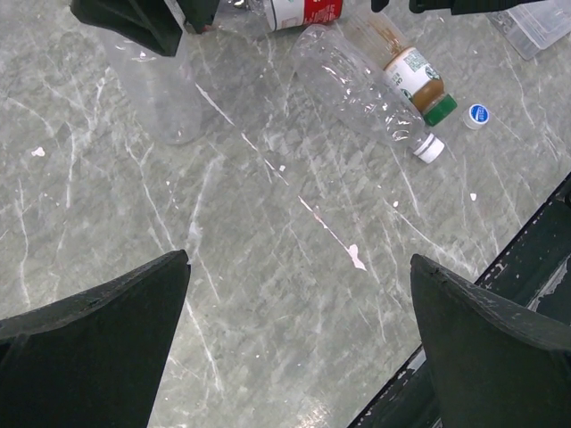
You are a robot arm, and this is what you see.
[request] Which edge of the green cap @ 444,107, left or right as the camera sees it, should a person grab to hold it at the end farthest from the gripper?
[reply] right
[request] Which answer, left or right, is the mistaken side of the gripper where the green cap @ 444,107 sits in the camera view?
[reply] left
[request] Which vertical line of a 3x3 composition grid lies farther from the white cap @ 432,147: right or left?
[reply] left
